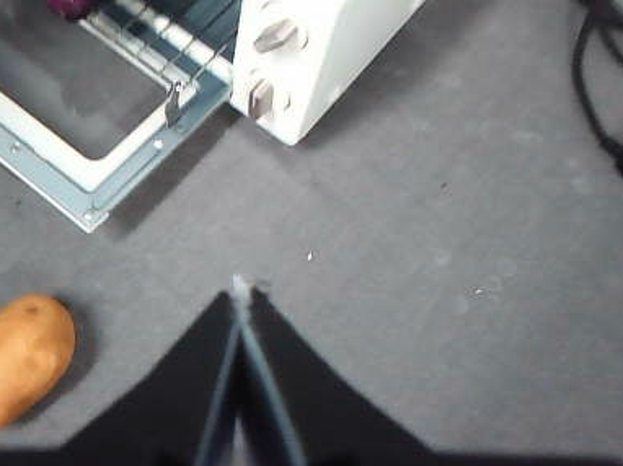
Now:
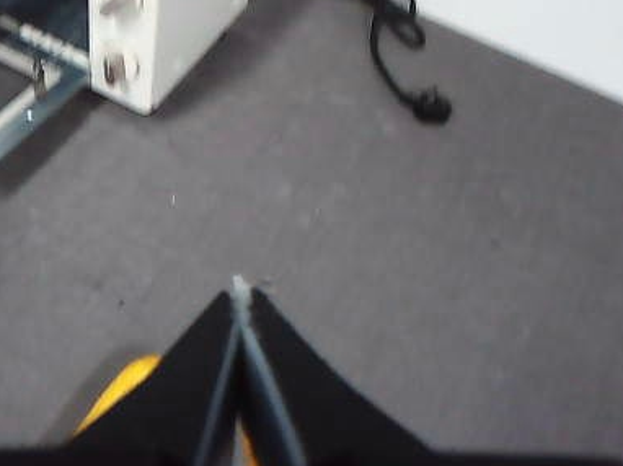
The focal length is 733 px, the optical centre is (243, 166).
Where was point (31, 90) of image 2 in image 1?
[163, 112]
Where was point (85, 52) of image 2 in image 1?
[228, 60]
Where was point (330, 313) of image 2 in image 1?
[478, 433]
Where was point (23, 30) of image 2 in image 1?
[161, 22]
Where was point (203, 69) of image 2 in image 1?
[362, 80]
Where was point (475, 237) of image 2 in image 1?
out of view
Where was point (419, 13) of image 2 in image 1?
out of view
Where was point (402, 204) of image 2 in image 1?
[584, 293]
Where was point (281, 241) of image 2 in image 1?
[430, 328]
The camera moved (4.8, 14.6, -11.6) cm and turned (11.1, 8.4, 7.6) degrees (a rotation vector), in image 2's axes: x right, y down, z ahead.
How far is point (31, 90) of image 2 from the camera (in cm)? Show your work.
In image 1: (163, 112)
Lens distortion: small
Without the rotation = (163, 112) rotated by (-11.1, -8.4, -7.6) degrees = (54, 274)
Disparity in y = 274 − 90 = 184 px
Pixels from centre = 274 − 166 = 108 px
Depth = (focal length × move down − pixels from centre × move ahead) ÷ disparity = (733 × 14.6 − 108 × (-11.6)) ÷ 184 = (10701.8 − (-1252.8)) ÷ 184 = 11954.6 ÷ 184 = 65.0 cm
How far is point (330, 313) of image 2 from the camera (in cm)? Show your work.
In image 1: (478, 433)
Lens distortion: small
Without the rotation = (478, 433) rotated by (-11.1, -8.4, -7.6) degrees = (424, 563)
Disparity in y = 563 − 313 = 250 px
Pixels from centre = 563 − 166 = 397 px
Depth = (focal length × move down − pixels from centre × move ahead) ÷ disparity = (733 × 14.6 − 397 × (-11.6)) ÷ 250 = (10701.8 − (-4605.2)) ÷ 250 = 15307 ÷ 250 = 61.2 cm
